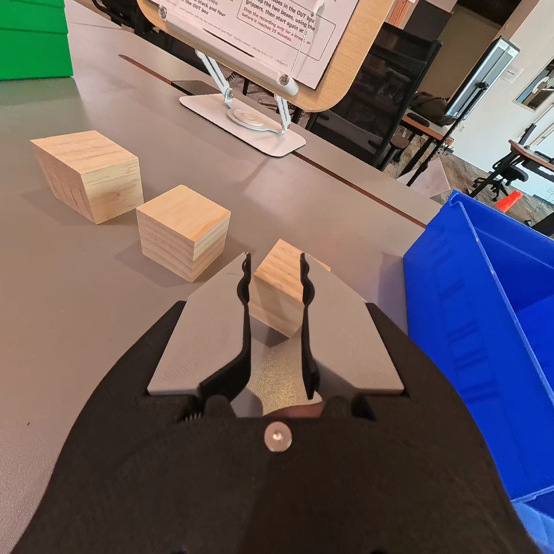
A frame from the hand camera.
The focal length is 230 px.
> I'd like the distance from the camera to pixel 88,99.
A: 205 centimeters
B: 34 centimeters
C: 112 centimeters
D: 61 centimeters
B: 34 centimeters
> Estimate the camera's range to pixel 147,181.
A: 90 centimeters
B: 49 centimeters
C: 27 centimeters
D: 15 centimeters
C: 27 centimeters
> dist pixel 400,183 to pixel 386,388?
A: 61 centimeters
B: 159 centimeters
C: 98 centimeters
A: 61 centimeters
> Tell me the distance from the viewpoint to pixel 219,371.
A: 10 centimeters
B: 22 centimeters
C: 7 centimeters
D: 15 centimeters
C: 7 centimeters
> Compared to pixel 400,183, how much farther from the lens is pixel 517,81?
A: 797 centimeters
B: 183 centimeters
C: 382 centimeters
C: 382 centimeters
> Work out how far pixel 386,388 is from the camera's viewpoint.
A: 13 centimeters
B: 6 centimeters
B: 6 centimeters
